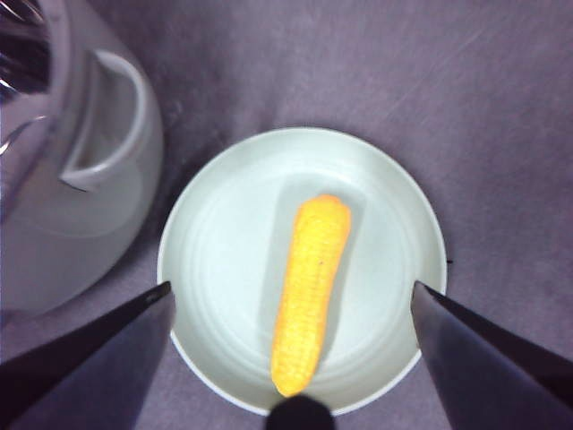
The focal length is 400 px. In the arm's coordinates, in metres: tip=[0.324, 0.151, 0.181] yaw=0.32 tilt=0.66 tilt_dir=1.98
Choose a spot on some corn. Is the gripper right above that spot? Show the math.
Corn: pixel (309, 291)
Going straight down, the gripper lands at: (305, 312)
Offset right in the image ≈ 0.002 m
Offset up in the image ≈ 0.013 m
Image right, in the arm's axes = (cos(yaw), sin(yaw)) = (cos(0.32), sin(0.32)) = (0.949, 0.315)
Image up, in the arm's axes = (-sin(yaw), cos(yaw)) = (-0.315, 0.949)
Move = offset right × image right + offset up × image up = 0.002 × (0.949, 0.315) + 0.013 × (-0.315, 0.949) = (-0.002, 0.013) m
Target = tip + move = (0.324, 0.151) + (-0.002, 0.013) = (0.322, 0.164) m
Distance to move = √((-0.002)² + 0.013²) = 0.013 m
Lined up (within 0.02 m)? 0.013 < 0.02, so yes
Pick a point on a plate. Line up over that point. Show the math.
Plate: pixel (224, 233)
Going straight down, the gripper lands at: (305, 312)
Offset right in the image ≈ -0.064 m
Offset up in the image ≈ 0.061 m
Image right, in the arm's axes = (cos(yaw), sin(yaw)) = (cos(0.32), sin(0.32)) = (0.949, 0.315)
Image up, in the arm's axes = (-sin(yaw), cos(yaw)) = (-0.315, 0.949)
Move = offset right × image right + offset up × image up = -0.064 × (0.949, 0.315) + 0.061 × (-0.315, 0.949) = (-0.080, 0.038) m
Target = tip + move = (0.324, 0.151) + (-0.080, 0.038) = (0.244, 0.189) m
Distance to move = √((-0.080)² + 0.038²) = 0.089 m
Lined up to begin with (within 0.02 m)? 0.089 ≥ 0.02, so no
